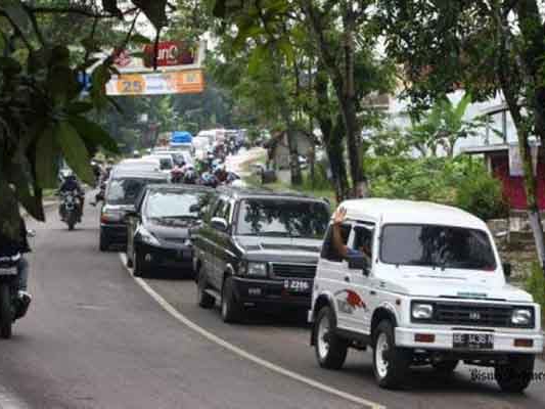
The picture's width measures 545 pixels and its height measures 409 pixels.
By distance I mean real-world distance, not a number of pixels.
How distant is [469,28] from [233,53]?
12.1 meters

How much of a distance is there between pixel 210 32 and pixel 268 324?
1854 cm

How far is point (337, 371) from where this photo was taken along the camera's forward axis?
48.5ft

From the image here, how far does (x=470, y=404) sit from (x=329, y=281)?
2.93m

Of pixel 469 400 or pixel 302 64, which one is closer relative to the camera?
pixel 469 400

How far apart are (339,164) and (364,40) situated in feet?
28.7

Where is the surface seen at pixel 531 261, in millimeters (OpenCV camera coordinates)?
(5439, 1193, 28455)

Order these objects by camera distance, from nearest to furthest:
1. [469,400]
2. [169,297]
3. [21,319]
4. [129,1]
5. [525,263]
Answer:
[129,1] < [469,400] < [21,319] < [169,297] < [525,263]

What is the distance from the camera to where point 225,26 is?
8.01 meters

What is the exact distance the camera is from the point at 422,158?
50.2 meters

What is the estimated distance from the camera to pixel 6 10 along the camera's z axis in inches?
202

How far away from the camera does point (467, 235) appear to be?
46.9 feet

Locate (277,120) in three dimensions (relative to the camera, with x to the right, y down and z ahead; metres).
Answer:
(0.19, -3.22, 51.50)

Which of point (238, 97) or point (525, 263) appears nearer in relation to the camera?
point (525, 263)

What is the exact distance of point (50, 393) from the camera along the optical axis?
41.5 ft

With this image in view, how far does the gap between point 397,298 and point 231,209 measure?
773 centimetres

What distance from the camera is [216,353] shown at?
635 inches

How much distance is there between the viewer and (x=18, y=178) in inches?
188

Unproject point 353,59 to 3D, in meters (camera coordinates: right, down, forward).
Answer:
(1.60, -2.86, 26.76)

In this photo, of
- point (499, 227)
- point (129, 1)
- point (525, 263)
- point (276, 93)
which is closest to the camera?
point (129, 1)

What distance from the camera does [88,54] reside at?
18.5 feet

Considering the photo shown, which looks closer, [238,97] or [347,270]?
[347,270]

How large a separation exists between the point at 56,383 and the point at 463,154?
36711 millimetres
